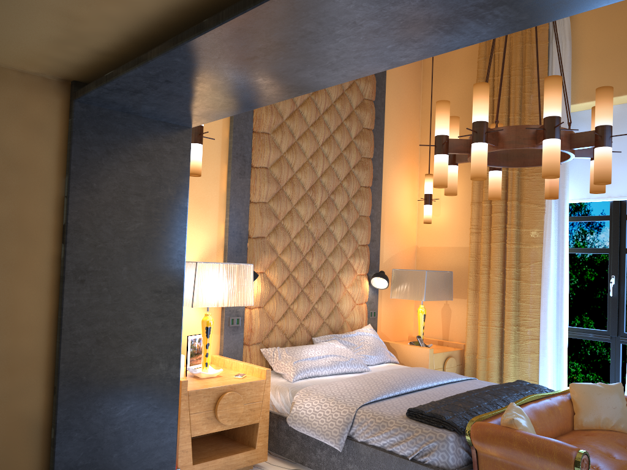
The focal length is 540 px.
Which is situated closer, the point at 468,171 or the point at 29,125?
the point at 29,125

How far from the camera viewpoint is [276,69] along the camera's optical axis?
1.87 meters

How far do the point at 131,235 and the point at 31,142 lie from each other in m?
0.57

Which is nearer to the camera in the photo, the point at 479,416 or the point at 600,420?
the point at 479,416

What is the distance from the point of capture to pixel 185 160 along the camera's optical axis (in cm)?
272

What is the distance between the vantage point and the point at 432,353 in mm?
5175

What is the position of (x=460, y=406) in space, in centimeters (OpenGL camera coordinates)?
(91, -99, -337)

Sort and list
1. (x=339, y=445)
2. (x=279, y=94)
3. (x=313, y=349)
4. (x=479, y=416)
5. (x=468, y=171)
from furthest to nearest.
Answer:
1. (x=468, y=171)
2. (x=313, y=349)
3. (x=339, y=445)
4. (x=479, y=416)
5. (x=279, y=94)

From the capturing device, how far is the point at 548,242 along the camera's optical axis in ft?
16.1

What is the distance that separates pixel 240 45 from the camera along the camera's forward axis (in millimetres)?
1672

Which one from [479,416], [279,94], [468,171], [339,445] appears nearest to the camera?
[279,94]

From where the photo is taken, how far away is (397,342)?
5.86 metres

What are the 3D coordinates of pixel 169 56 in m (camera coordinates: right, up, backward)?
(-0.47, 0.62, -1.79)

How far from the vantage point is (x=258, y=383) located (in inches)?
147

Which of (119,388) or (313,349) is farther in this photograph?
(313,349)

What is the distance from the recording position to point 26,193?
225 cm

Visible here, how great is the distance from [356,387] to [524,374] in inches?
80.7

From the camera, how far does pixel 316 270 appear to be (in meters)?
4.97

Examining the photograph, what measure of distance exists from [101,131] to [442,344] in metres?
4.33

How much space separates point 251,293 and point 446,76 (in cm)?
363

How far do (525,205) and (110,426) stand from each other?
13.4ft

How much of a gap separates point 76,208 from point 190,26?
3.36 feet

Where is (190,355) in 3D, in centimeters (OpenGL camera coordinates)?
(-91, -81, -400)
